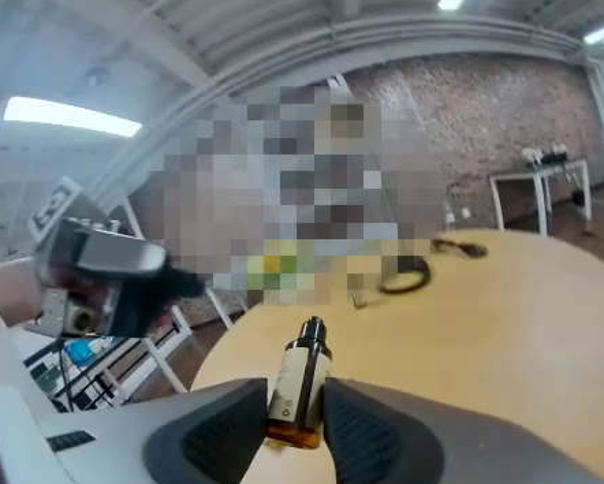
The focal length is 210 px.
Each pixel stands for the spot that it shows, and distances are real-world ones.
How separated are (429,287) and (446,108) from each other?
2809 millimetres

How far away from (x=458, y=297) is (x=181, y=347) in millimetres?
3214

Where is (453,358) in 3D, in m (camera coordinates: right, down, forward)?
(0.221, 0.160, 0.228)

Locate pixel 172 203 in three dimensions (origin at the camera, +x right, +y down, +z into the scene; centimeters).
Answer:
(-177.3, -58.4, 260.0)

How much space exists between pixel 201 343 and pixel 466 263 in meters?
2.886

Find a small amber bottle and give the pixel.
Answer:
(299, 384)

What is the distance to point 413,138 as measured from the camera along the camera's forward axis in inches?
85.91

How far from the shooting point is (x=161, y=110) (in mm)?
2151

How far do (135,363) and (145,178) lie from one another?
256.4cm

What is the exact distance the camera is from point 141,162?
2.535 meters

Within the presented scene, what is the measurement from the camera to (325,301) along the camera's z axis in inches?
22.61

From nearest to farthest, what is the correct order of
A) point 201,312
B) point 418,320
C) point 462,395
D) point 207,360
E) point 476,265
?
point 462,395, point 418,320, point 476,265, point 207,360, point 201,312

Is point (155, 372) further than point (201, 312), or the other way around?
point (201, 312)

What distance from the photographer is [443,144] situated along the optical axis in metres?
2.140

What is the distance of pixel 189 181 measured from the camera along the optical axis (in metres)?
2.522

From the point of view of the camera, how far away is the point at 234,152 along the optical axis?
7.873ft

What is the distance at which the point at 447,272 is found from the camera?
1.497ft
